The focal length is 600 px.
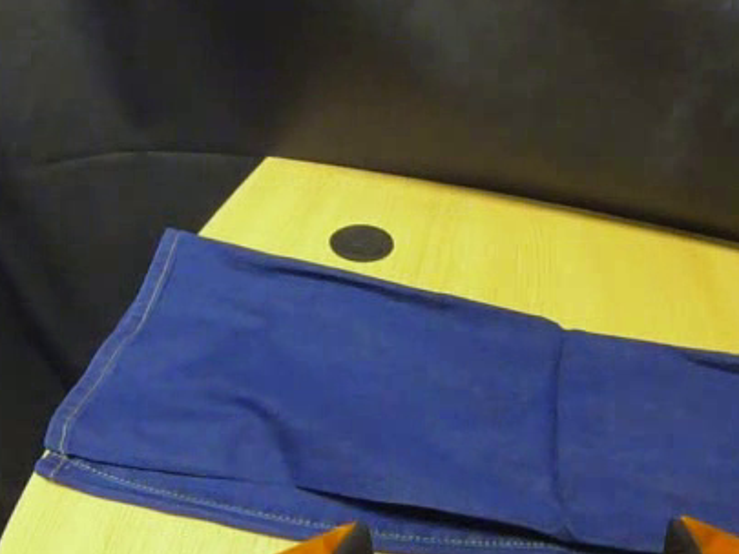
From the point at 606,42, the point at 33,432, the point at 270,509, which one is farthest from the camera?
the point at 33,432

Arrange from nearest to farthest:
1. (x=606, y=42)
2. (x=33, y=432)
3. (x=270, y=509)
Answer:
(x=270, y=509) → (x=606, y=42) → (x=33, y=432)

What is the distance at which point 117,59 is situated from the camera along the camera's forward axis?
0.490 meters

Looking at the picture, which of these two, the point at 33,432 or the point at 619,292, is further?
the point at 33,432

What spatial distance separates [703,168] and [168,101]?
0.498 meters

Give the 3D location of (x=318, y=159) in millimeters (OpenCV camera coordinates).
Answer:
(-51, -123, 536)

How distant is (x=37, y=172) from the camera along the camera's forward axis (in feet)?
1.817

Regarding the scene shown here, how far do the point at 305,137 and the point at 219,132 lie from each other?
8.7 centimetres

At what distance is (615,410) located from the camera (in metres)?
0.333

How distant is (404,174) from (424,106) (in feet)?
0.266

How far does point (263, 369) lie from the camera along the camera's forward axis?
35.1 cm

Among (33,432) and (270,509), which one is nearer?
(270,509)

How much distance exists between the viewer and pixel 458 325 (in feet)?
1.286

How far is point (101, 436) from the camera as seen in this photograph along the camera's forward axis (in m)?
0.298

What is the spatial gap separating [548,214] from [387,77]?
20.7cm

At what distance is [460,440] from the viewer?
31.3 centimetres

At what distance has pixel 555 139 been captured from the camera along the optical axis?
0.463m

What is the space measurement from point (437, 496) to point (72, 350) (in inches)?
22.99

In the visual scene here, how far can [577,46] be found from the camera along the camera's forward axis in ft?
1.305

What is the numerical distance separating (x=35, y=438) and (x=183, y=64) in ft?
1.756

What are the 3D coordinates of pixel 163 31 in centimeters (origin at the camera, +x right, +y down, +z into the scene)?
(-20.0, -24.5, 46.5)

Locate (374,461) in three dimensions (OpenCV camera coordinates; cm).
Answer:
(-0.1, 11.0, 29.5)
